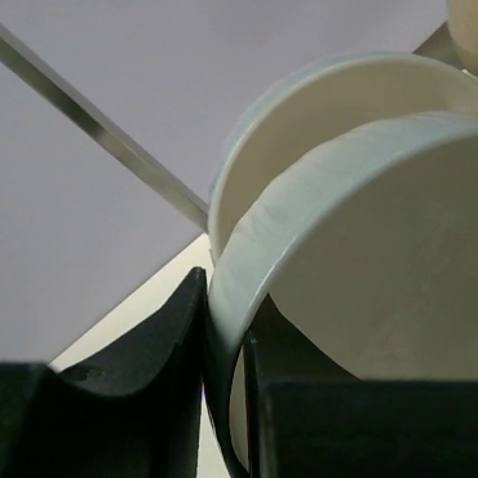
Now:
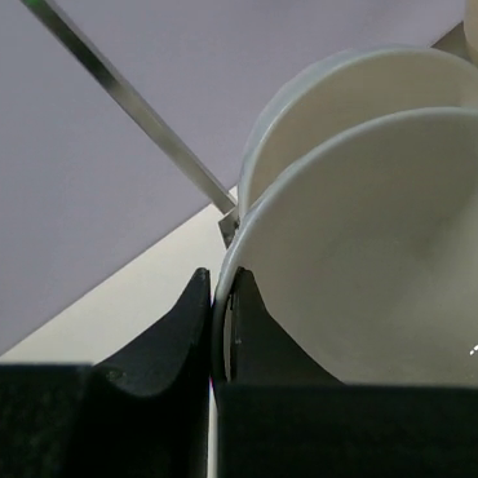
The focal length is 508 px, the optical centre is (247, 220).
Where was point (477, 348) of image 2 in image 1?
hidden
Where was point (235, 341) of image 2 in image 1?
on the gripper
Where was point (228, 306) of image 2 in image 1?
on the gripper
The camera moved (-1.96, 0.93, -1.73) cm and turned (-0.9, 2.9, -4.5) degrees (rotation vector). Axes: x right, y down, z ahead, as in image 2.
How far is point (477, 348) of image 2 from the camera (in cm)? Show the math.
Match in image 1: hidden, so can't triangulate
Depth ≈ 16.3 cm
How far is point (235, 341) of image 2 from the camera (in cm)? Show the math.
Match in image 1: it moves with the camera, so can't triangulate
Depth ≈ 9.3 cm
